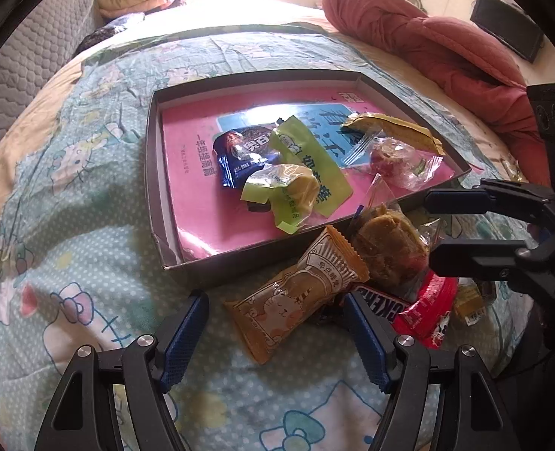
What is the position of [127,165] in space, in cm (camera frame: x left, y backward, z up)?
(13.6, -17.4, 5.6)

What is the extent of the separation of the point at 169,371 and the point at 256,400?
6.0 cm

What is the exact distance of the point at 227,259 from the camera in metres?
0.114

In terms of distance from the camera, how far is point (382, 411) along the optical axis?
9.4cm

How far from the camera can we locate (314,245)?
119mm

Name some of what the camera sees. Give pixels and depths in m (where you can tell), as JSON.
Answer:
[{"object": "blue cartoon bedspread", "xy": [77, 208]}, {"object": "long green wrapper", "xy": [313, 163]}, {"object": "dark blue candy pack", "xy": [242, 152], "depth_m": 0.160}, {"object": "yellow cake", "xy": [287, 193], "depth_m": 0.123}, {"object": "cat drawing", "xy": [283, 310], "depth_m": 0.106}, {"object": "flat grey cardboard box", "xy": [154, 171], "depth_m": 0.151}]

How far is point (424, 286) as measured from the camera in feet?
0.362

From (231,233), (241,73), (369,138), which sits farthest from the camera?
(241,73)

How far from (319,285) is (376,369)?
0.051m

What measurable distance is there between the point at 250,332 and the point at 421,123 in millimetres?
296

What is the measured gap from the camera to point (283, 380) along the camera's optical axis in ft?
0.343

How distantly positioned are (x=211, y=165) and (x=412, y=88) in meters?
0.475

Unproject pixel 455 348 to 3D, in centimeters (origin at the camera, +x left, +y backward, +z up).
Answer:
(-13.4, -11.6, -9.1)

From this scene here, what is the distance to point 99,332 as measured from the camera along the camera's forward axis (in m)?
0.088

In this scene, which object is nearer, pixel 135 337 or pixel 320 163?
pixel 135 337

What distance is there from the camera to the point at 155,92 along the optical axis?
0.204 meters

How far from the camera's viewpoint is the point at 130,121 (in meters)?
0.216

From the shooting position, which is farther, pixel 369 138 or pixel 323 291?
pixel 369 138
